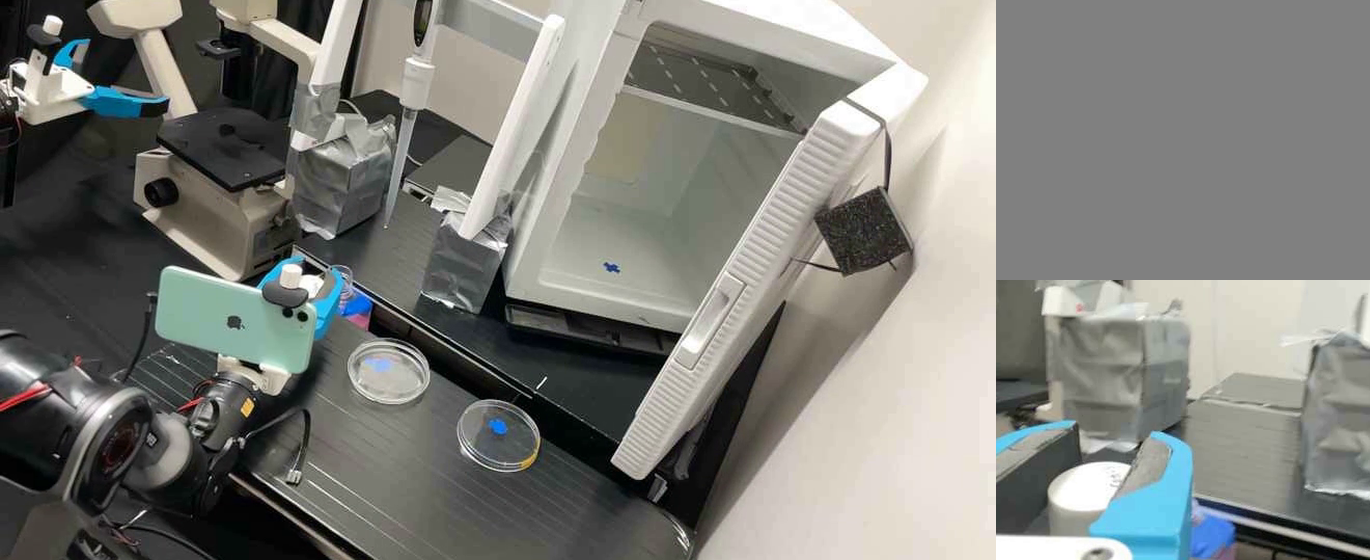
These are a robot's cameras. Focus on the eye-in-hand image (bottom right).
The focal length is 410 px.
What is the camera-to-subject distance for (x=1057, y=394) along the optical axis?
425 millimetres

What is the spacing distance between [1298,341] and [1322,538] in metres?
0.161

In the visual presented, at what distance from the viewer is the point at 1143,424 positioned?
0.382 metres

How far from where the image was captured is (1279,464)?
14.12 inches

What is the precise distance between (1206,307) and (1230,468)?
79.6 centimetres

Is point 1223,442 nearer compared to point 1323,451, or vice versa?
point 1323,451

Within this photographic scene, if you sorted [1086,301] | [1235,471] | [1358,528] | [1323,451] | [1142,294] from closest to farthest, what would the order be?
[1358,528] < [1323,451] < [1235,471] < [1086,301] < [1142,294]

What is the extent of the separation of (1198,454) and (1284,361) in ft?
2.347

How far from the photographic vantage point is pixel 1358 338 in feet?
0.892

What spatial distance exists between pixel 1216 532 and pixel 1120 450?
140mm

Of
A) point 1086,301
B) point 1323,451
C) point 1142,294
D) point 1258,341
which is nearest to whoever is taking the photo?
point 1323,451

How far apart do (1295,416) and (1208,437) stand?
0.527 ft

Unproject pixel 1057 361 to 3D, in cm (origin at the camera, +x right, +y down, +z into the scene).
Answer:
(-11.8, -5.7, 40.6)

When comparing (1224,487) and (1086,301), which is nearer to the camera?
(1224,487)

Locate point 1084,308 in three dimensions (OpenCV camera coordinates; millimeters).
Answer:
(-89, -103, 386)

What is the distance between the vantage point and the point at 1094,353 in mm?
379

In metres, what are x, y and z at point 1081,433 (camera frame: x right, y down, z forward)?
(-0.095, 0.012, 0.402)

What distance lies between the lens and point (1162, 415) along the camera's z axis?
1.357ft

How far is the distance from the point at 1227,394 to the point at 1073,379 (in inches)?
11.58

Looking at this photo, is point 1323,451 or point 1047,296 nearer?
point 1323,451

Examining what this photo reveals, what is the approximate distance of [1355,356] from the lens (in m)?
0.276

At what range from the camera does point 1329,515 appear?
272mm

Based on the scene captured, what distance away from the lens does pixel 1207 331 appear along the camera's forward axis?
108.1cm
